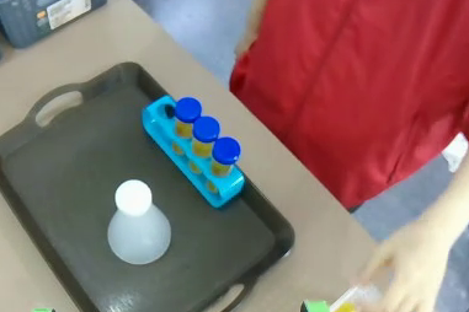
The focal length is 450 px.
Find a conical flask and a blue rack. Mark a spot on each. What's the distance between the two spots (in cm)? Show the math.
Conical flask: at (137, 227), depth ~ 51.2 cm
Blue rack: at (195, 161), depth ~ 58.6 cm
Difference in the image plane ~ 10.7 cm
Depth difference = 58.6 - 51.2 = 7.4 cm
Total distance = sqrt(difference in the image plane**2 + depth difference**2) = sqrt(10.7**2 + 7.4**2) = 13.0 cm
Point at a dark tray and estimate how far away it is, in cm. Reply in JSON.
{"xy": [60, 167], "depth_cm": 63.9}
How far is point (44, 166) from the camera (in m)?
0.640
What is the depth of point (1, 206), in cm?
61.8
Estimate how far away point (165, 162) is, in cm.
64.5
